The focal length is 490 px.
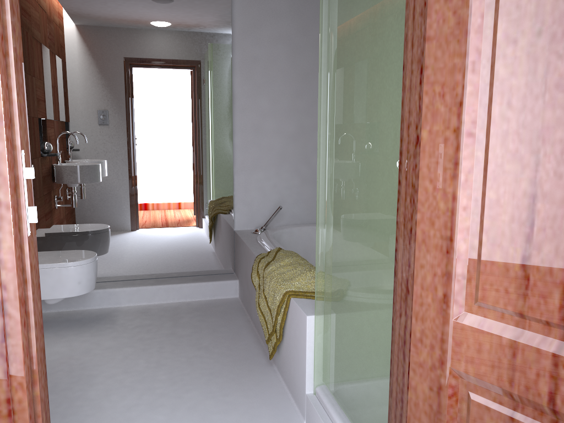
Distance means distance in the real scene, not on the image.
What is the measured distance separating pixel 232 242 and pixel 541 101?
2.98 meters

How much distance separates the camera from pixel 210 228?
3524 mm

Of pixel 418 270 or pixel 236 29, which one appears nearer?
pixel 418 270

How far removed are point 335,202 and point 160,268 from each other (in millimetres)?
2089

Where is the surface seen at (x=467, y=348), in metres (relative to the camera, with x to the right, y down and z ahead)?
(0.32, 0.24, 0.85)

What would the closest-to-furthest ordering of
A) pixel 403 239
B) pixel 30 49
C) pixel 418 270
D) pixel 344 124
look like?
pixel 418 270
pixel 403 239
pixel 344 124
pixel 30 49

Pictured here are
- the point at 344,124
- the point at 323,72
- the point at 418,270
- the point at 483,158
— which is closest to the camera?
the point at 483,158

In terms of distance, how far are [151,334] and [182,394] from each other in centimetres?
74

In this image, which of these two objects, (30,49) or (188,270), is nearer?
(30,49)

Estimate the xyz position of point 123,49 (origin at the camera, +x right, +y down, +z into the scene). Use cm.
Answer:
(-104, -106, 320)

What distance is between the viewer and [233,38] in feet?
11.1

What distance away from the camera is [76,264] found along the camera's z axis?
275cm

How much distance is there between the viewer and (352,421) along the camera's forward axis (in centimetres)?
165

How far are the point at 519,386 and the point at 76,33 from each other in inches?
126

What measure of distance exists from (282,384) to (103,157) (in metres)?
1.94

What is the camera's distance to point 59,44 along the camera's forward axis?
3100mm

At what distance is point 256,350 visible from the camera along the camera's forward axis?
2637mm

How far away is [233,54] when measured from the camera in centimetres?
340

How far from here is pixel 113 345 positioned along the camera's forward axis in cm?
269

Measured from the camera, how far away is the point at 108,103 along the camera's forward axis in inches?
127

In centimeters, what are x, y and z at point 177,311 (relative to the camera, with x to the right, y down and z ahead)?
(-69, 66, 320)

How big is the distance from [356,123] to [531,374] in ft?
3.08

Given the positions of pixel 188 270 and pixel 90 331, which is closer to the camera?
pixel 90 331
